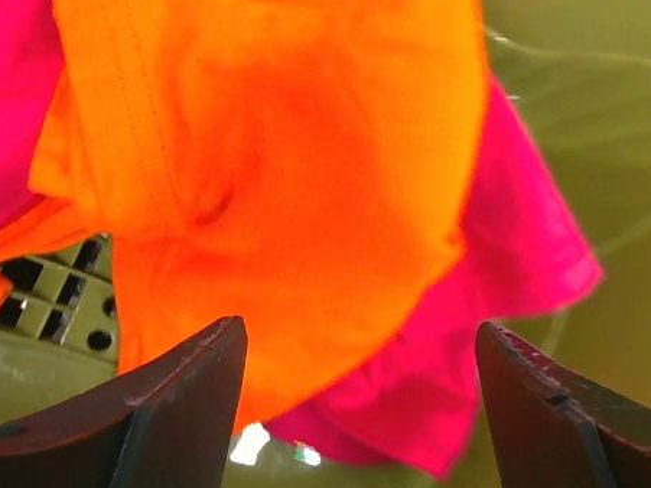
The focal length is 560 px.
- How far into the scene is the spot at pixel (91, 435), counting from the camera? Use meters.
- Approximately 0.074 meters.
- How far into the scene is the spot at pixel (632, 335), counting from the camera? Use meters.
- Approximately 0.217 meters.
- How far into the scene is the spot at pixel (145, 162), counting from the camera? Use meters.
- Approximately 0.171 meters.
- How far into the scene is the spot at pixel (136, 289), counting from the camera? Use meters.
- Approximately 0.205 meters.
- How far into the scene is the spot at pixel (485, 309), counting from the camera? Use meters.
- Approximately 0.224 meters.
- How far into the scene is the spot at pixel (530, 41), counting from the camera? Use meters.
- Approximately 0.235 meters.
